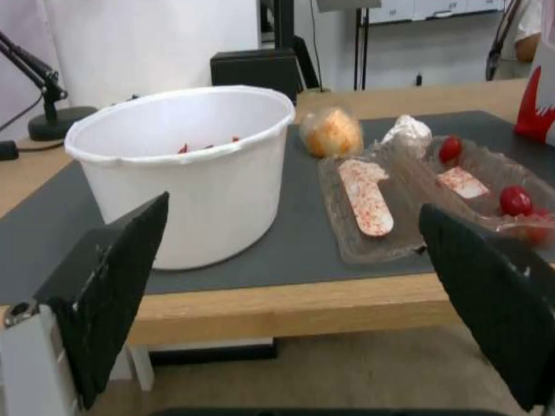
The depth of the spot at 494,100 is 69.5 cm.
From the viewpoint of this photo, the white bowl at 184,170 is 25.6 cm away.
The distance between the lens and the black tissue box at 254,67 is 71.1 cm.
